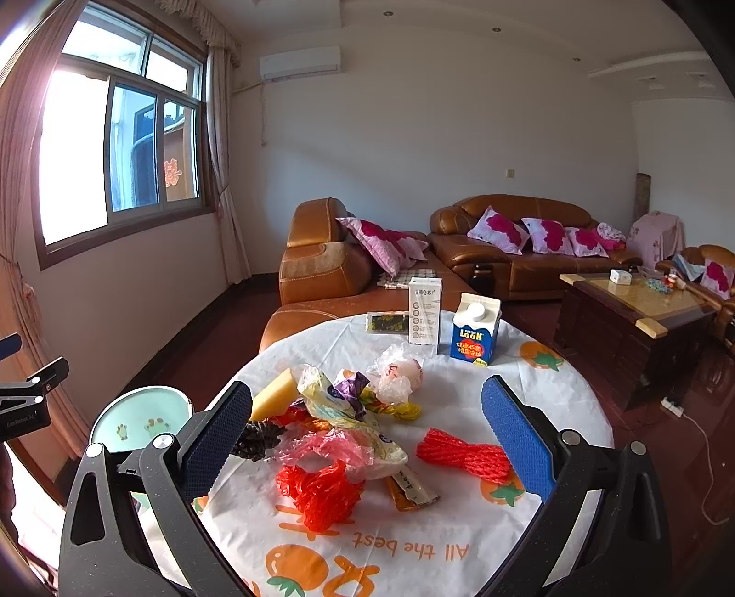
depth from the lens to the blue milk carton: 0.432 m
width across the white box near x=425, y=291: 0.053 m
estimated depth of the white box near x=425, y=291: 0.466 m
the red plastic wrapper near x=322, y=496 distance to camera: 0.207 m
